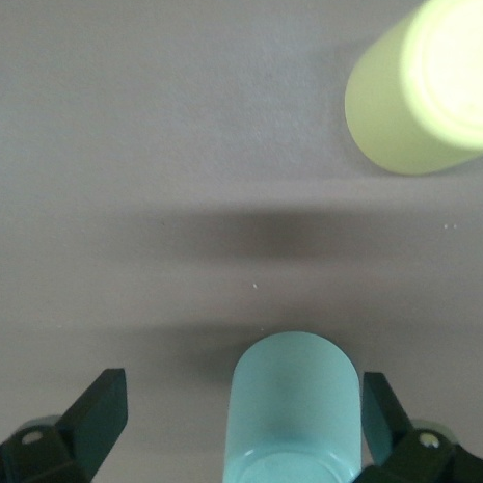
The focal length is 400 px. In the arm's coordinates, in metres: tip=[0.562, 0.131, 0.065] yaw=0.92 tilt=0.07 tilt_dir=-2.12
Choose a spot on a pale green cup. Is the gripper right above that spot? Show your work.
Pale green cup: pixel (293, 405)
Going straight down, the gripper lands at: (263, 322)
Gap right in the image ≈ 0.018 m
Gap up in the image ≈ -0.017 m
Image right, in the arm's axes = (cos(yaw), sin(yaw)) = (cos(0.92), sin(0.92)) = (0.606, 0.796)
Image up, in the arm's axes = (-sin(yaw), cos(yaw)) = (-0.796, 0.606)
Move = gap right × image right + gap up × image up = 0.018 × (0.606, 0.796) + (-0.017) × (-0.796, 0.606) = (0.024, 0.004) m
Goal = tip + move = (0.562, 0.131) + (0.024, 0.004) = (0.586, 0.135) m
Distance to move = √(0.024² + 0.004²) = 0.024 m
Lined up (within 0.02 m)? 0.024 ≥ 0.02, so no
